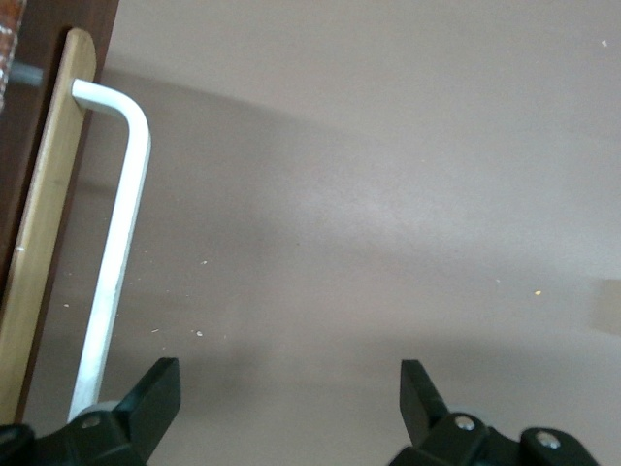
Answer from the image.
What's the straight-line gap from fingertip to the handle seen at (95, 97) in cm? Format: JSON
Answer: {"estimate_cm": 14.5}
